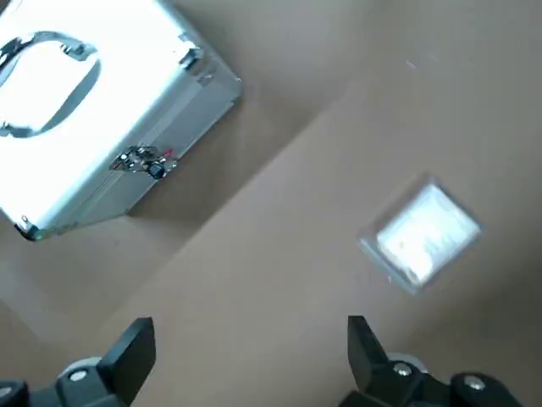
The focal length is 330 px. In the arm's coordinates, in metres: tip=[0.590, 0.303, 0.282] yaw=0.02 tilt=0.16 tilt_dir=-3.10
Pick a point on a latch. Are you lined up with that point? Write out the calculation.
Latch: at (138, 158)
Spot straight below the gripper: (300, 222)
Gap right in the image ≈ -0.149 m
Gap up in the image ≈ 0.080 m
Image right, in the arm's axes = (cos(yaw), sin(yaw)) = (cos(0.02), sin(0.02)) = (1.000, 0.020)
Image up, in the arm's axes = (-sin(yaw), cos(yaw)) = (-0.020, 1.000)
Move = gap right × image right + gap up × image up = -0.149 × (1.000, 0.020) + 0.080 × (-0.020, 1.000) = (-0.151, 0.077) m
New position = tip + move = (0.590, 0.303) + (-0.151, 0.077) = (0.439, 0.380) m
Distance to move = √((-0.151)² + 0.077²) = 0.169 m
Lined up (within 0.02 m)? 0.169 ≥ 0.02, so no
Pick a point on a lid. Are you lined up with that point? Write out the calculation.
Lid: at (132, 36)
Spot straight below the gripper: (300, 222)
Gap right in the image ≈ -0.128 m
Gap up in the image ≈ 0.182 m
Image right, in the arm's axes = (cos(yaw), sin(yaw)) = (cos(0.02), sin(0.02)) = (1.000, 0.020)
Image up, in the arm's axes = (-sin(yaw), cos(yaw)) = (-0.020, 1.000)
Move = gap right × image right + gap up × image up = -0.128 × (1.000, 0.020) + 0.182 × (-0.020, 1.000) = (-0.132, 0.179) m
New position = tip + move = (0.590, 0.303) + (-0.132, 0.179) = (0.458, 0.482) m
Distance to move = √((-0.132)² + 0.179²) = 0.222 m
Lined up (within 0.02 m)? 0.222 ≥ 0.02, so no
